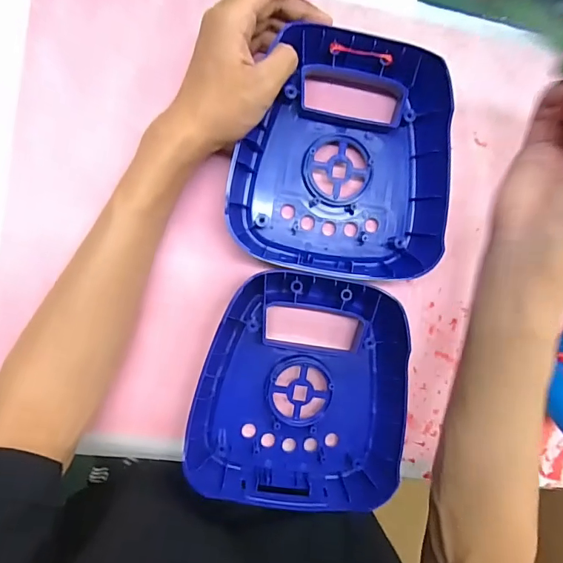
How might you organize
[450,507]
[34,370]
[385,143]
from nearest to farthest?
1. [34,370]
2. [450,507]
3. [385,143]

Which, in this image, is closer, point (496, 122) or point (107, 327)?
point (107, 327)

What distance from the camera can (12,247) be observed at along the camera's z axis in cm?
32.3

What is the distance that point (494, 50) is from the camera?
0.367 metres

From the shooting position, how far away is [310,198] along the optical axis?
35.2 centimetres

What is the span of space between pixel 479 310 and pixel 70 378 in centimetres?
27.8

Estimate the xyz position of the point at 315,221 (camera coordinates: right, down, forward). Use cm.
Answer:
(2.8, -4.9, 35.5)

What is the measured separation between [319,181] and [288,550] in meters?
0.275

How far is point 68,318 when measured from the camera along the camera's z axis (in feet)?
0.926

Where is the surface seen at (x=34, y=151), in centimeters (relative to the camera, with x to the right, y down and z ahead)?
(-18.1, -9.5, 31.9)

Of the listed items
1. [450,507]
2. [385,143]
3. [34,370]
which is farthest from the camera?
[385,143]

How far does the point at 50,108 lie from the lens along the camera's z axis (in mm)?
318

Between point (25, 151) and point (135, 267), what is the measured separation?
4.84 inches

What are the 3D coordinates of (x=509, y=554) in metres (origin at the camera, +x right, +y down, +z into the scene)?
(0.148, 0.178, 0.284)

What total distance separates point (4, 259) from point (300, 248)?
22.4 centimetres

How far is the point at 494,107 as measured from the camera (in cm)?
37.8

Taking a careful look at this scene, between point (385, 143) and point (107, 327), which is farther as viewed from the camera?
point (385, 143)

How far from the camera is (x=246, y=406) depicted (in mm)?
355

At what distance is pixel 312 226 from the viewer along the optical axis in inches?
14.06

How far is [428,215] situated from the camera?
1.147 ft

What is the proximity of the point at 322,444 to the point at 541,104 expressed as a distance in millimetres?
298

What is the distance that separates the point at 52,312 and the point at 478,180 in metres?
0.346

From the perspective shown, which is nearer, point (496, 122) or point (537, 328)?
point (537, 328)
